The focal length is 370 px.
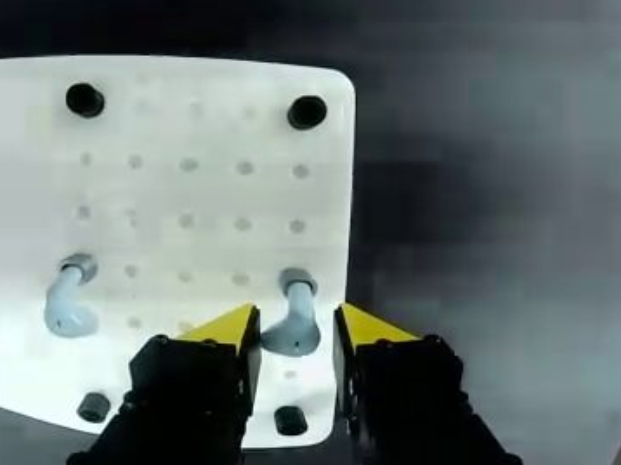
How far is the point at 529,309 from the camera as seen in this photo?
0.175 metres

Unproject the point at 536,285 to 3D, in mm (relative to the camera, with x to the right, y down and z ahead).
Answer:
(123, 33, 174)

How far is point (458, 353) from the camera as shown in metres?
0.166

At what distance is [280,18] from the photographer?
12.9 centimetres

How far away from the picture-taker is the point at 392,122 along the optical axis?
5.67 inches

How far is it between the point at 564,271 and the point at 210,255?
0.192 metres

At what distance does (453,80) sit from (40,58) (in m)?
0.179

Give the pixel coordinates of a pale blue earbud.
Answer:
(292, 313)

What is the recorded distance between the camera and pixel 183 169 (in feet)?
0.400

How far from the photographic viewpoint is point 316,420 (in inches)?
5.71

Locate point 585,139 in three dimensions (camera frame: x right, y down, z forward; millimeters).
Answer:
(170, -50, 175)

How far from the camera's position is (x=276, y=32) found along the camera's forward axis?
129 mm

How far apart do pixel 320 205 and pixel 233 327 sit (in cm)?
5.7

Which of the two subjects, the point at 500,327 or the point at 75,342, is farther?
the point at 500,327

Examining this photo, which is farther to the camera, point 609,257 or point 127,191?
point 609,257

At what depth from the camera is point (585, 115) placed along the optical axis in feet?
0.569

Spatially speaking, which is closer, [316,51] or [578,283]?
[316,51]

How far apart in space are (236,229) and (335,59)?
0.078 metres
